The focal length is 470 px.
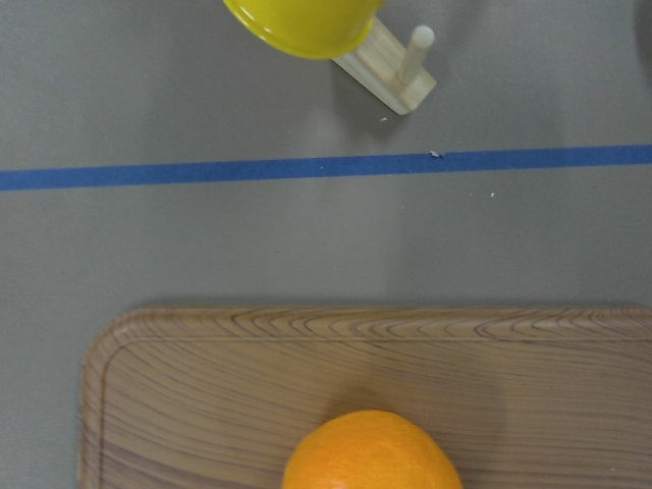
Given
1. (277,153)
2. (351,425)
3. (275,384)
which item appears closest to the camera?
(351,425)

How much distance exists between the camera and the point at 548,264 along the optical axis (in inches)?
9.56

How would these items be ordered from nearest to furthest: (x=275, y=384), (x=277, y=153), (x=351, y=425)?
(x=351, y=425), (x=275, y=384), (x=277, y=153)

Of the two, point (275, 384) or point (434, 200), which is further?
point (434, 200)

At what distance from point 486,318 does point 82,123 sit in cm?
22.3

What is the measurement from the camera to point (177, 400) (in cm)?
22.0

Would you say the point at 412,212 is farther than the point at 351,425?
Yes

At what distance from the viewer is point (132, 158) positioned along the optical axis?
23.9 centimetres

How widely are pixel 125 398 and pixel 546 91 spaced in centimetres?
25.9

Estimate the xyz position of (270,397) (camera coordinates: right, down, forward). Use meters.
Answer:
(-0.026, 0.071, 0.221)

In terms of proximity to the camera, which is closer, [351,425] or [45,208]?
[351,425]

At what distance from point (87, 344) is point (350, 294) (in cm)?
13.3

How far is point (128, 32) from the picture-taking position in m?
0.241

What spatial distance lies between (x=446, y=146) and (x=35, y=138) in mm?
209

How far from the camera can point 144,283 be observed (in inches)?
9.32

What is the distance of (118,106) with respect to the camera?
9.45 inches

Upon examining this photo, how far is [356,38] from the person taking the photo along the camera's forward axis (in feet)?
0.617

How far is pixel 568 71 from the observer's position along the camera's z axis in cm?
24.7

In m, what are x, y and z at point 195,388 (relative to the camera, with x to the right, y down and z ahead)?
(-0.061, 0.066, 0.220)

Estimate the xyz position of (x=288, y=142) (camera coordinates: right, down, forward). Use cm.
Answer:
(-1.9, -5.3, 24.1)

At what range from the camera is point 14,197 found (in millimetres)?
237

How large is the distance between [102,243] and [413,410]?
6.79 inches

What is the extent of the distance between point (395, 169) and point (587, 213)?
10.2 centimetres
